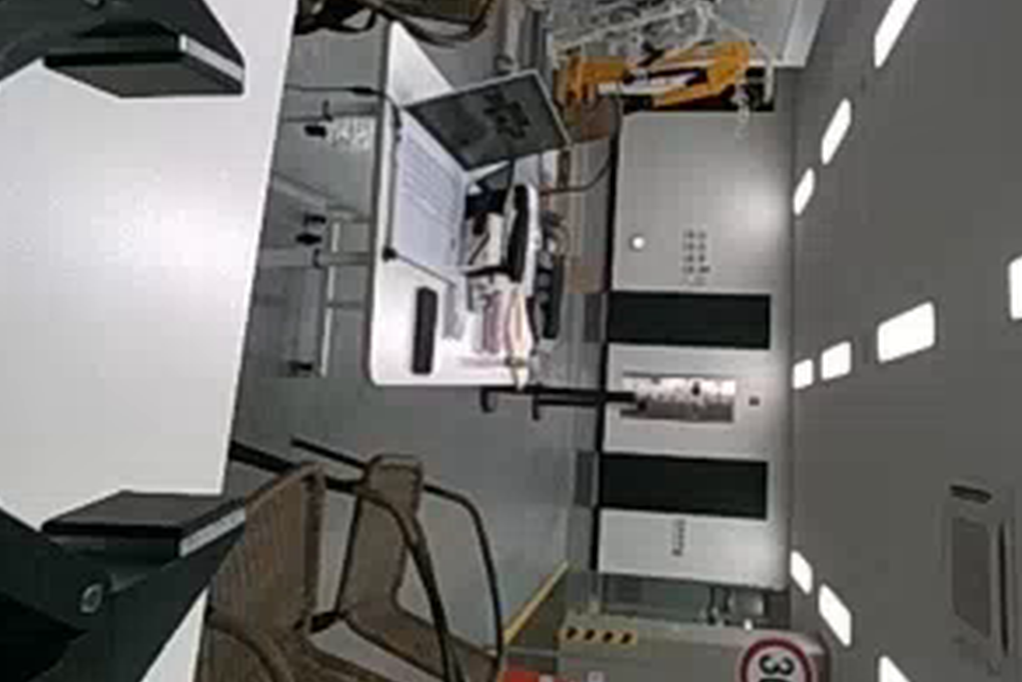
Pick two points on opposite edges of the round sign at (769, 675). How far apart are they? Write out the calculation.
Actual span ≈ 41.7 cm
Endpoints: (740, 675), (813, 675)
Apparent span = 813 - 740 = 73 px
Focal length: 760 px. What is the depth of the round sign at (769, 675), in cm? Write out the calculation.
Depth = focal length * actual span / apparent span = 760 * 41.7 / 73 = 434.1 cm
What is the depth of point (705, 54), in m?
6.24
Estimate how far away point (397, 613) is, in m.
1.96
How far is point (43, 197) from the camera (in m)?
0.44
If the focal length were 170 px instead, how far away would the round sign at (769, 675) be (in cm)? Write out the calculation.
Depth = focal length * actual span / apparent span = 170 * 41.7 / 73 = 97.1 cm
